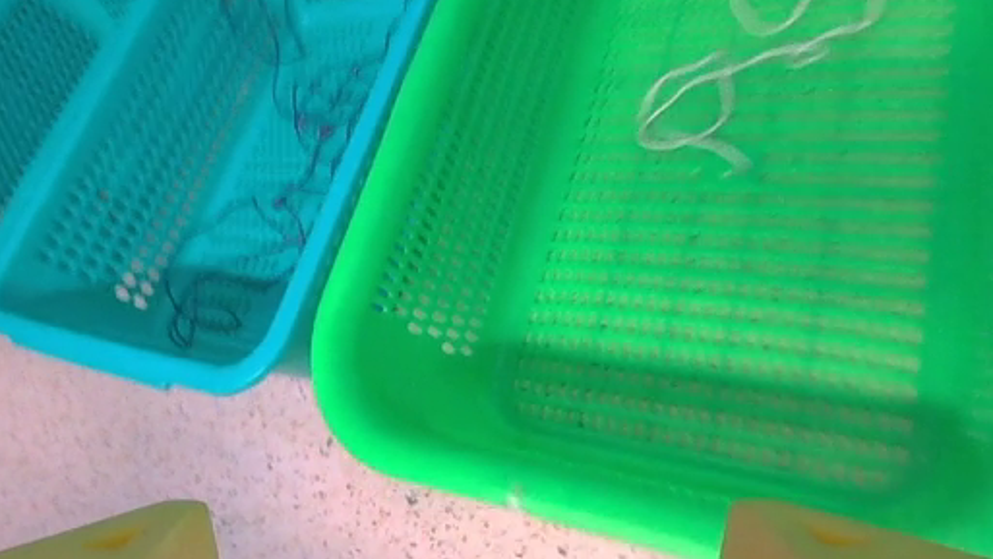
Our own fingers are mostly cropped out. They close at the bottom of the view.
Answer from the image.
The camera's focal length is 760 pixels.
Please estimate how far the green basket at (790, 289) lies ahead of the gripper tips along its pointing axis. Roughly is fine. Use a full sentence.
The along-axis distance from the fingertips to the green basket works out to 9 inches.
What left-right shift would put the TCP in line with the green basket? Roughly is fine. Use a full sentence.
The lateral offset of the green basket from the gripper fingertips is 6 inches right.
